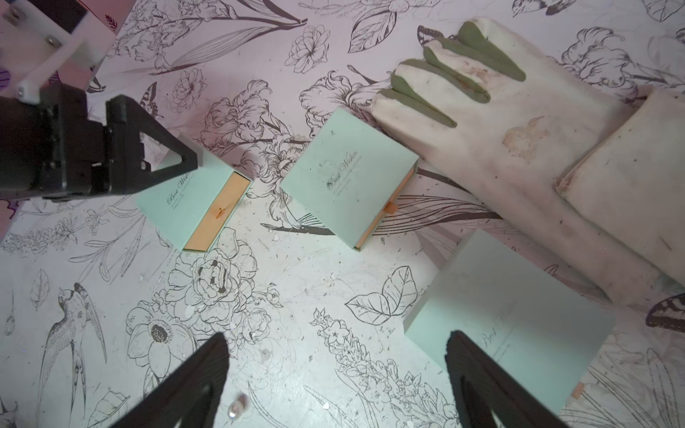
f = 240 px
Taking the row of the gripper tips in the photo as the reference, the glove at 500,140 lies above it.
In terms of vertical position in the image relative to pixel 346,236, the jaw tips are further down.
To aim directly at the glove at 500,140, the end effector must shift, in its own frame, up.
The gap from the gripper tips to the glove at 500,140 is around 21.4 centimetres.
